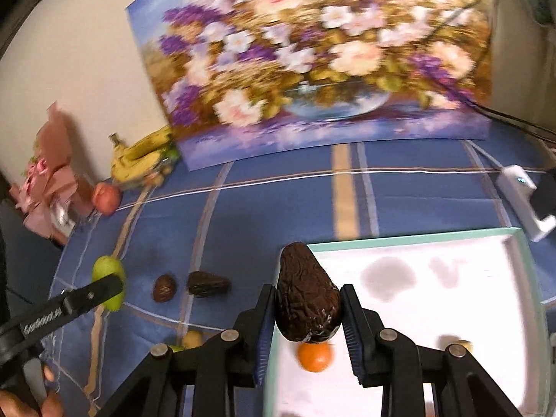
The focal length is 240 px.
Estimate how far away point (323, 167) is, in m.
0.343
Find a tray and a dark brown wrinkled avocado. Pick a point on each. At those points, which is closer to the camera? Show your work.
Tray: at (421, 237), depth ≈ 22.4 cm
Dark brown wrinkled avocado: at (306, 297), depth ≈ 10.6 cm
Compare the depths: 10.6 < 22.4
Answer: dark brown wrinkled avocado
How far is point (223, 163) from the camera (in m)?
0.411
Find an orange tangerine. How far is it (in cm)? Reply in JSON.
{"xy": [315, 356], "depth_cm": 18.7}
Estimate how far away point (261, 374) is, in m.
0.069
